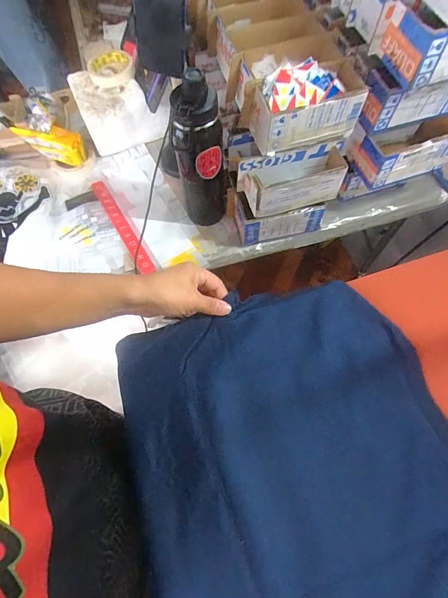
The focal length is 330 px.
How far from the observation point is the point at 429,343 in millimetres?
439

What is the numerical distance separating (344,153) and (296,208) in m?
0.162

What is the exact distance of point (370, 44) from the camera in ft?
1.606

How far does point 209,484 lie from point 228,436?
5.5 centimetres

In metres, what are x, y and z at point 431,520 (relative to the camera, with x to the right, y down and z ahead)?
(0.215, 0.230, 0.346)

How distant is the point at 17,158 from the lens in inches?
30.76

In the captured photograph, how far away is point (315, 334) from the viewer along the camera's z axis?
43.1 cm

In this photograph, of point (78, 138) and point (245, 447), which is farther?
point (78, 138)

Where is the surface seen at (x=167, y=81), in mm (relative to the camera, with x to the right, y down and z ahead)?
(-104, -405, 619)

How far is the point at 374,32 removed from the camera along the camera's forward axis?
0.476m

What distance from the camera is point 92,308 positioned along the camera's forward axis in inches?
14.83

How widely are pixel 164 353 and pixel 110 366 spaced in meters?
0.642

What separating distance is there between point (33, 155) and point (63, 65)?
2.227 feet

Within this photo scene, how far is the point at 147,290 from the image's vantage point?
0.383 meters

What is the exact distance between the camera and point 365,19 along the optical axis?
1.659 feet

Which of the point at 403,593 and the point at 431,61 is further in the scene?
the point at 431,61

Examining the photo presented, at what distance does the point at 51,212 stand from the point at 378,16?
2.154 feet

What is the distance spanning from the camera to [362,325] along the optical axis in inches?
17.26

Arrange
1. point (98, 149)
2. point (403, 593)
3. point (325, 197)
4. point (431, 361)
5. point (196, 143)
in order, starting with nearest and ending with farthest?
point (403, 593) < point (431, 361) < point (196, 143) < point (325, 197) < point (98, 149)

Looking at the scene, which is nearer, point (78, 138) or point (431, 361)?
point (431, 361)

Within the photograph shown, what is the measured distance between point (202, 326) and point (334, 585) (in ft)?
0.999

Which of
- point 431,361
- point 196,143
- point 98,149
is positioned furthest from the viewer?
point 98,149

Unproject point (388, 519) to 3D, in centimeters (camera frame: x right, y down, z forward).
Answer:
(17.3, 23.2, 35.0)
